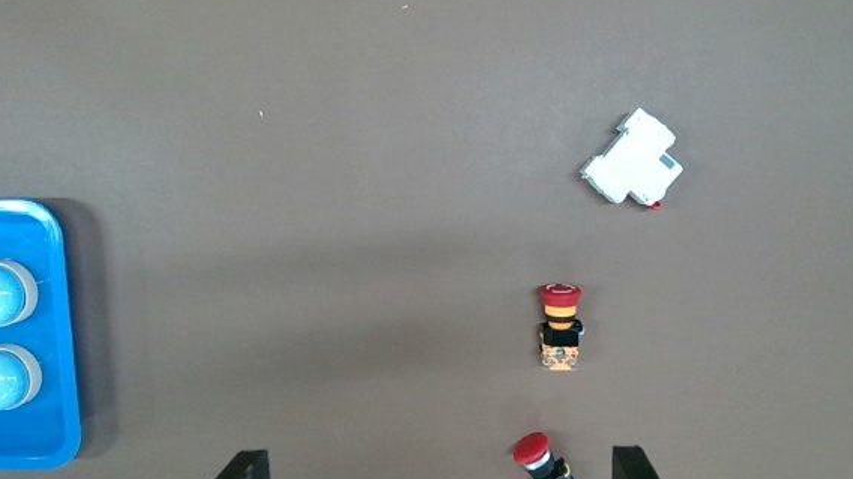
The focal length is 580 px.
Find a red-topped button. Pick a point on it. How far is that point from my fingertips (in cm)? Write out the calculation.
Where the fingertips would meet: at (441, 458), depth ~ 16.4 cm
Red-topped button: at (557, 293), depth ~ 53.5 cm
Ahead = object depth - fingertip depth = 53.5 - 16.4 = 37.1 cm
Right of the fingertips ~ 8.3 cm
Down from the fingertips ~ -1.7 cm
Total distance = sqrt(ahead**2 + right**2 + down**2) = sqrt(37.1**2 + 8.3**2 + (-1.7)**2) = 38.1 cm
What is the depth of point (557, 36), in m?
0.532
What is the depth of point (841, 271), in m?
0.552
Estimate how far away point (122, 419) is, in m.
0.587
